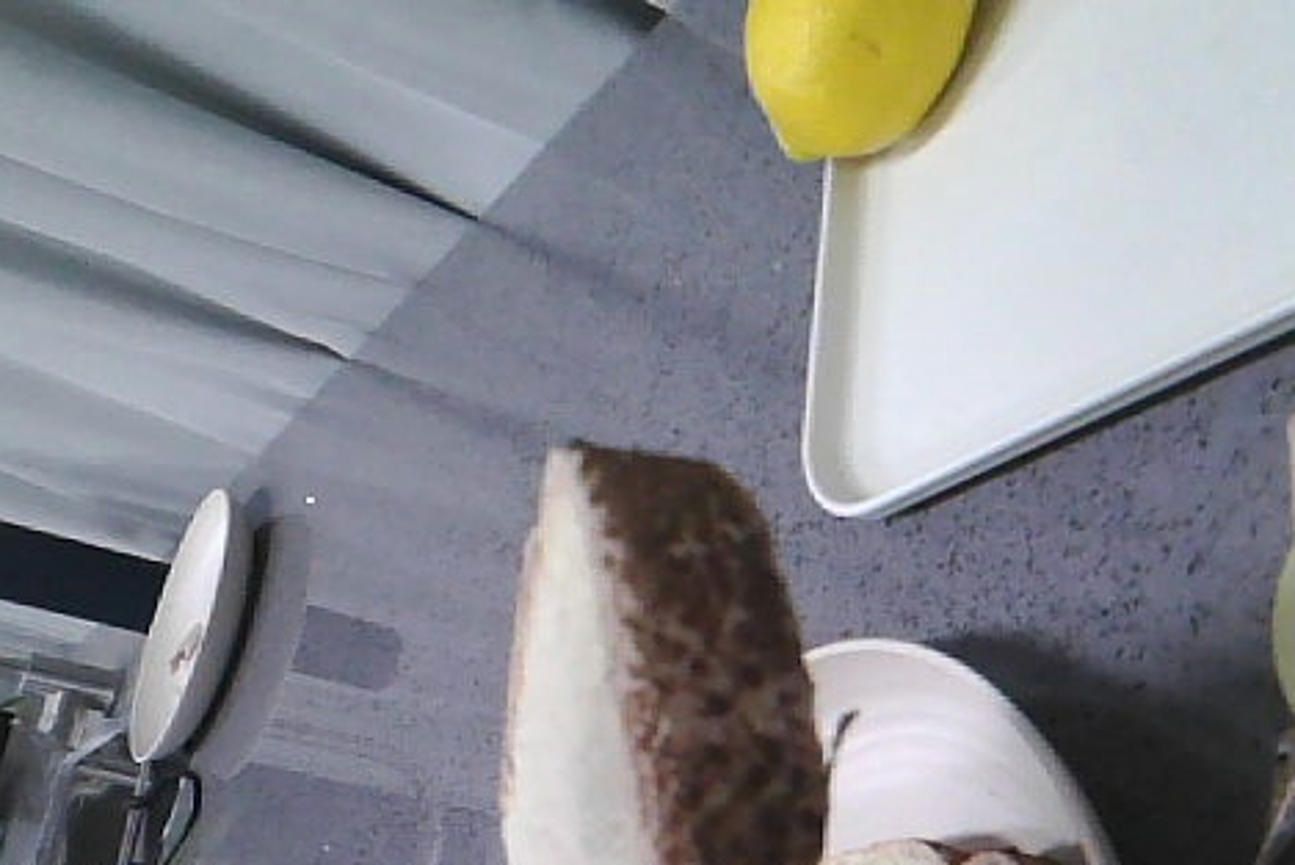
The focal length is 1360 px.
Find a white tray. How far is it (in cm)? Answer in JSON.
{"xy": [1141, 186], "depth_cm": 32.5}
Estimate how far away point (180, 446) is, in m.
1.12
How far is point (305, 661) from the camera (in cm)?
83.2
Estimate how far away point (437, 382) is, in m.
0.76
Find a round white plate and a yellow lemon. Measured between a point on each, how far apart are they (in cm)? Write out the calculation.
Round white plate: pixel (189, 642), depth ≈ 104.5 cm
Yellow lemon: pixel (846, 70), depth ≈ 38.3 cm
Difference across the image ≈ 47.1 cm
Depth difference = 104.5 - 38.3 = 66.2 cm
Straight-line distance = sqrt(difference across the image^2 + depth difference^2) = sqrt(47.1^2 + 66.2^2) = 81.2 cm
